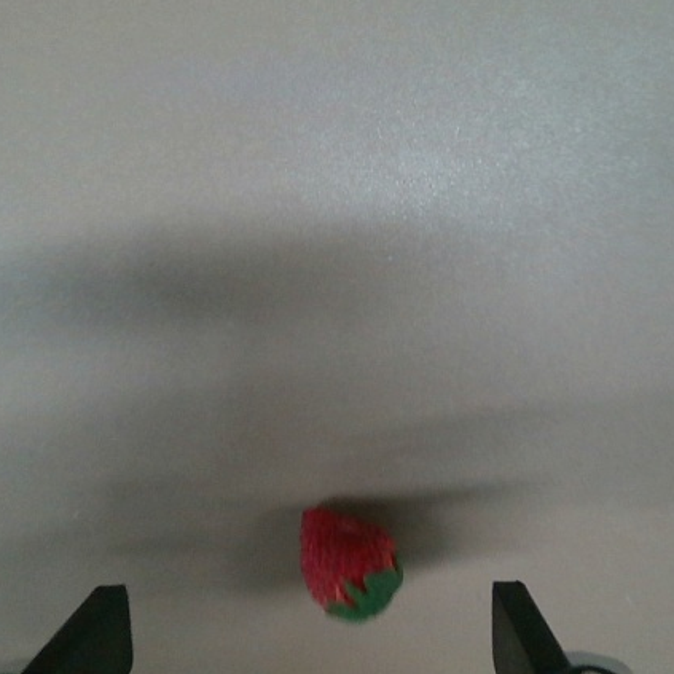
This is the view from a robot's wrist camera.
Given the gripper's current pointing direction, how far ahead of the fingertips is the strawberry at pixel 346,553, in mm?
The strawberry at pixel 346,553 is 32 mm ahead.

